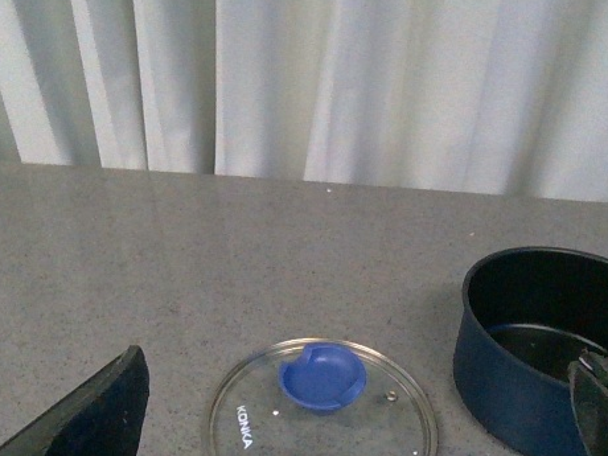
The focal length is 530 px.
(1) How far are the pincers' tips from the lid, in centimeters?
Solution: 29.4 centimeters
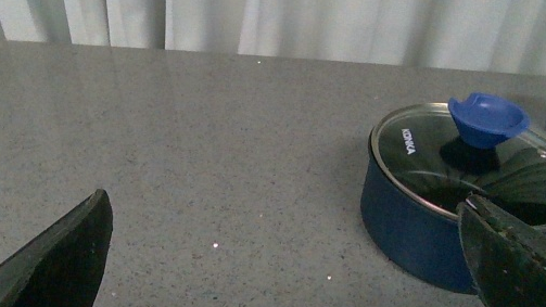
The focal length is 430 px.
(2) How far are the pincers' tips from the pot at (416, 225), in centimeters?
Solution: 27.9 centimeters
